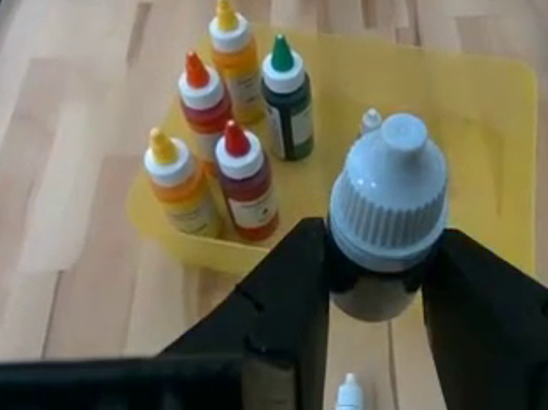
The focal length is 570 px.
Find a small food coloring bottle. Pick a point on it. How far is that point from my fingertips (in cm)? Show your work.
Where the fingertips would meet: pixel (383, 246), depth: about 11.0 cm
Small food coloring bottle: pixel (179, 186), depth: about 34.4 cm
Forward = object depth - fingertip depth = 34.4 - 11.0 = 23.4 cm
Right of the fingertips: about -10.2 cm
Down from the fingertips: about 0.5 cm
Total distance = sqrt(forward^2 + right^2 + down^2) = sqrt(23.4^2 + (-10.2)^2 + 0.5^2) = 25.5 cm
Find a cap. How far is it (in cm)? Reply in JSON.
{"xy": [389, 205], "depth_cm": 7.6}
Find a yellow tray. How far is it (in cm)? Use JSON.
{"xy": [468, 91], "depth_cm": 47.2}
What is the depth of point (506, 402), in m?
0.071
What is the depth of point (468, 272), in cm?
8.3
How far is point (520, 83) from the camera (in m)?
0.436
